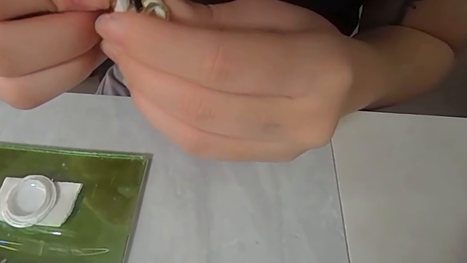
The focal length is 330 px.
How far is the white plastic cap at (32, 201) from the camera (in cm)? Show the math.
Edges: (2, 203), (55, 203)
Actual size ≈ 2.9 cm
Apparent size = 55 - 2 = 53 px
Distance = focal length · actual size / apparent size = 330 · 2.9 / 53 = 18.1 cm
